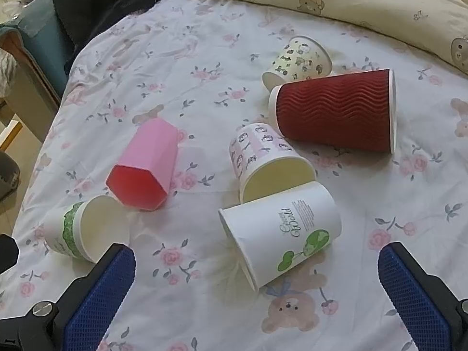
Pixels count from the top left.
Across the image, toward the flower-print cup at (282, 228), which way does the white cup at (79, 231) need to go? Left or right?
Right.
To place the dark red ribbed cup at (349, 109) at the white cup at (79, 231), which direction across the image would it travel, left or right?
Left.
Moving the dark red ribbed cup at (349, 109) toward the flower-print cup at (282, 228): up or down, as seen in the picture?
Down.
For reaching the white cup at (79, 231), does the dark red ribbed cup at (349, 109) go up or down in the picture?
Down.
I'm curious, is the dark red ribbed cup at (349, 109) wider than 3cm?
Yes.
Is the flower-print cup at (282, 228) more than 4cm wide from edge to edge?
Yes.
